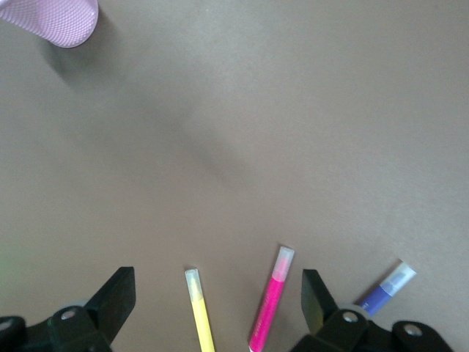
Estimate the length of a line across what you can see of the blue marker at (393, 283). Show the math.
True span ≈ 6.3 cm
Edge pixels: (366, 310), (410, 267)
Span in pixels = √((410 − 366)² + (310 − 267)²) = 62 px
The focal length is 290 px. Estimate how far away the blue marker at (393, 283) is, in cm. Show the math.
Distance from the camera = focal length × true span / span in pixels = 290 × 6.3 / 62 = 29.5 cm
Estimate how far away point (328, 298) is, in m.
0.119
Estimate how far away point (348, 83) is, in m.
0.285
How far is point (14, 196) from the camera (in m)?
0.374
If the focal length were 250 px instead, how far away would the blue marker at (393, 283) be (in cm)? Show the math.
Distance from the camera = focal length × true span / span in pixels = 250 × 6.3 / 62 = 25.4 cm
